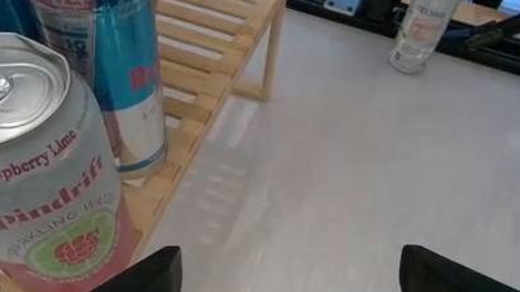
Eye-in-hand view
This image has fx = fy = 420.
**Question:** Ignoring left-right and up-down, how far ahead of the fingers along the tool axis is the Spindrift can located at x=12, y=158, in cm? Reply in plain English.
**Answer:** The forward distance from the fingertips along the gripper's pointing direction to the Spindrift can located at x=12, y=158 is 2.5 centimeters.

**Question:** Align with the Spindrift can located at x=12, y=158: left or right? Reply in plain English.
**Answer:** Relative to the gripper, the Spindrift can located at x=12, y=158 is on the left.

